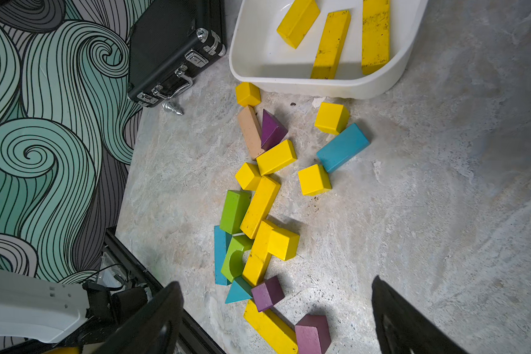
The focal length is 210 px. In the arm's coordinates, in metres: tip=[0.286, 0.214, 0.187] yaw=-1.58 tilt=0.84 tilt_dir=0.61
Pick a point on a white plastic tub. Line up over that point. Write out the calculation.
White plastic tub: pixel (267, 63)
Where the gripper would land: (355, 247)
Offset right in the image ~ -0.125 m
Offset up in the image ~ 0.275 m
Image right, in the arm's axes = (cos(yaw), sin(yaw)) = (cos(-1.58), sin(-1.58)) = (-0.009, -1.000)
Image up, in the arm's axes = (-sin(yaw), cos(yaw)) = (1.000, -0.009)
Move = offset right * image right + offset up * image up = -0.125 * (-0.009, -1.000) + 0.275 * (1.000, -0.009) = (0.276, 0.123) m
Target = tip + move = (0.286, 0.214) + (0.276, 0.123) = (0.562, 0.337) m
Distance to move = sqrt(0.276**2 + 0.123**2) = 0.302 m
Lined up already (within 0.02 m)? 0.302 >= 0.02, so no
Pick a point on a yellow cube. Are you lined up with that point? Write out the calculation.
Yellow cube: pixel (314, 180)
Where the gripper would land: (355, 247)
Offset right in the image ~ -0.039 m
Offset up in the image ~ 0.075 m
Image right, in the arm's axes = (cos(yaw), sin(yaw)) = (cos(-1.58), sin(-1.58)) = (-0.009, -1.000)
Image up, in the arm's axes = (-sin(yaw), cos(yaw)) = (1.000, -0.009)
Move = offset right * image right + offset up * image up = -0.039 * (-0.009, -1.000) + 0.075 * (1.000, -0.009) = (0.075, 0.038) m
Target = tip + move = (0.286, 0.214) + (0.075, 0.038) = (0.361, 0.252) m
Distance to move = sqrt(0.075**2 + 0.038**2) = 0.084 m
Lined up (within 0.02 m)? 0.084 >= 0.02, so no
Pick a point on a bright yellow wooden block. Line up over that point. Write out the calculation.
Bright yellow wooden block: pixel (300, 17)
Where the gripper would land: (355, 247)
Offset right in the image ~ -0.052 m
Offset up in the image ~ 0.301 m
Image right, in the arm's axes = (cos(yaw), sin(yaw)) = (cos(-1.58), sin(-1.58)) = (-0.009, -1.000)
Image up, in the arm's axes = (-sin(yaw), cos(yaw)) = (1.000, -0.009)
Move = offset right * image right + offset up * image up = -0.052 * (-0.009, -1.000) + 0.301 * (1.000, -0.009) = (0.301, 0.049) m
Target = tip + move = (0.286, 0.214) + (0.301, 0.049) = (0.587, 0.263) m
Distance to move = sqrt(0.301**2 + 0.049**2) = 0.305 m
Lined up already (within 0.02 m)? 0.305 >= 0.02, so no
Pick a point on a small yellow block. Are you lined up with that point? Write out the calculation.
Small yellow block: pixel (338, 19)
Where the gripper would land: (355, 247)
Offset right in the image ~ -0.001 m
Offset up in the image ~ 0.281 m
Image right, in the arm's axes = (cos(yaw), sin(yaw)) = (cos(-1.58), sin(-1.58)) = (-0.009, -1.000)
Image up, in the arm's axes = (-sin(yaw), cos(yaw)) = (1.000, -0.009)
Move = offset right * image right + offset up * image up = -0.001 * (-0.009, -1.000) + 0.281 * (1.000, -0.009) = (0.281, -0.002) m
Target = tip + move = (0.286, 0.214) + (0.281, -0.002) = (0.567, 0.212) m
Distance to move = sqrt(0.281**2 + (-0.002)**2) = 0.281 m
Lined up (within 0.02 m)? 0.281 >= 0.02, so no
